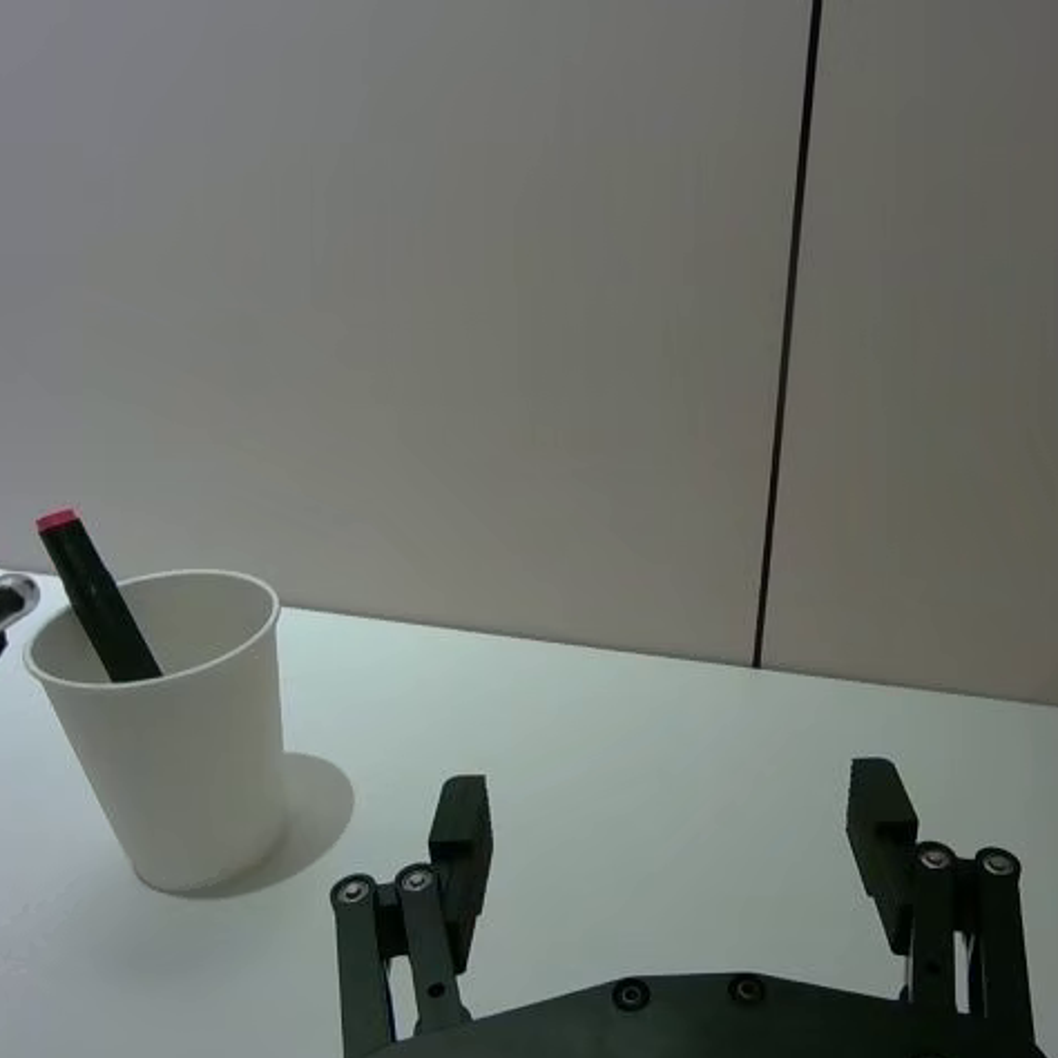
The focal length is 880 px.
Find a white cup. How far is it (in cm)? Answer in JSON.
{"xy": [179, 748], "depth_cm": 32.3}
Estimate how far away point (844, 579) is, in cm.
49.4
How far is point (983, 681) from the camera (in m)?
0.505
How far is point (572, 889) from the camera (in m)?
0.377
